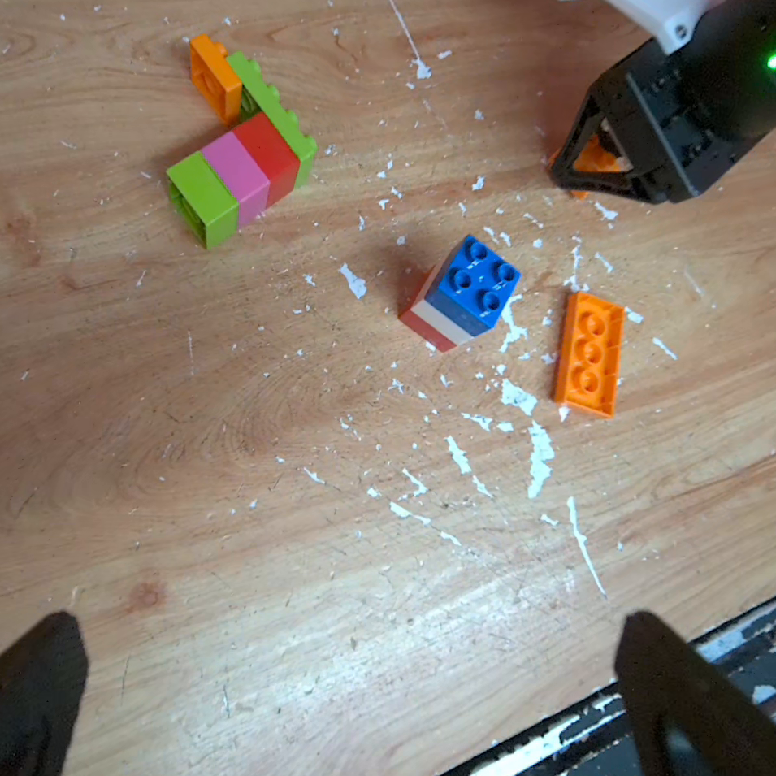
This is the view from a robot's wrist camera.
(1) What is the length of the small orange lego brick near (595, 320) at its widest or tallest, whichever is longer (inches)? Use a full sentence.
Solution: End to end, the small orange lego brick near (595, 320) spans about 2.5 in.
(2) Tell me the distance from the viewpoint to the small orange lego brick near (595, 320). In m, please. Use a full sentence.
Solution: The camera is separated from the small orange lego brick near (595, 320) by 0.324 m.
